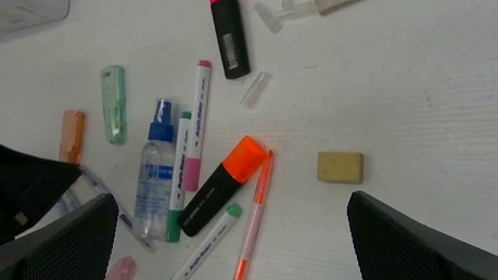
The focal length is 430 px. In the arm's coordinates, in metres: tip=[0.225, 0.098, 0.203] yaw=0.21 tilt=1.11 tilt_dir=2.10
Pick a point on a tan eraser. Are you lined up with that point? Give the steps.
Tan eraser: at (340, 166)
Where the gripper would land, going straight down: (375, 194)
Gap right in the image ≈ -0.022 m
Gap up in the image ≈ 0.020 m
Image right, in the arm's axes = (cos(yaw), sin(yaw)) = (cos(0.21), sin(0.21)) = (0.978, 0.208)
Image up, in the arm's axes = (-sin(yaw), cos(yaw)) = (-0.208, 0.978)
Move = gap right × image right + gap up × image up = -0.022 × (0.978, 0.208) + 0.020 × (-0.208, 0.978) = (-0.026, 0.015) m
New position = tip + move = (0.225, 0.098) + (-0.026, 0.015) = (0.199, 0.113) m
Distance to move = √((-0.026)² + 0.015²) = 0.030 m
Lined up (within 0.02 m)? 0.030 ≥ 0.02, so no
